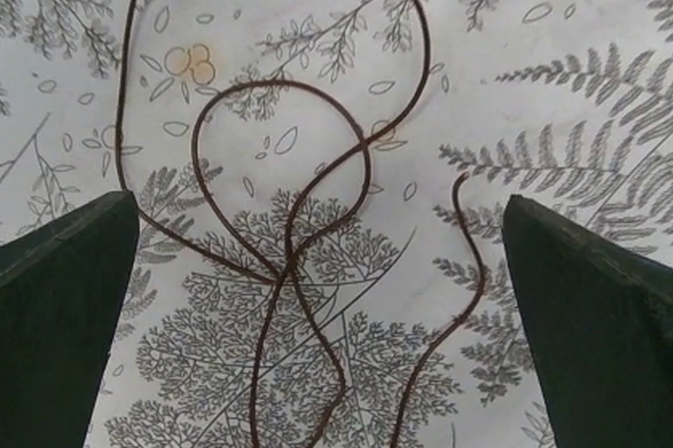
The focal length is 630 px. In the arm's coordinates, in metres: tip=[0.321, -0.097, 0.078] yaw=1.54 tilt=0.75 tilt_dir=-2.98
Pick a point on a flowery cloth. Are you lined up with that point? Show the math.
Flowery cloth: pixel (644, 47)
Going straight down, the gripper lands at: (353, 164)
Gap right in the image ≈ 0.086 m
Gap up in the image ≈ 0.039 m
Image right, in the arm's axes = (cos(yaw), sin(yaw)) = (cos(1.54), sin(1.54)) = (0.031, 1.000)
Image up, in the arm's axes = (-sin(yaw), cos(yaw)) = (-1.000, 0.031)
Move = gap right · image right + gap up · image up = 0.086 · (0.031, 1.000) + 0.039 · (-1.000, 0.031) = (-0.036, 0.087) m
Goal = tip + move = (0.321, -0.097) + (-0.036, 0.087) = (0.285, -0.010) m
Distance to move = √((-0.036)² + 0.087²) = 0.094 m
Lined up (within 0.02 m)? 0.094 ≥ 0.02, so no
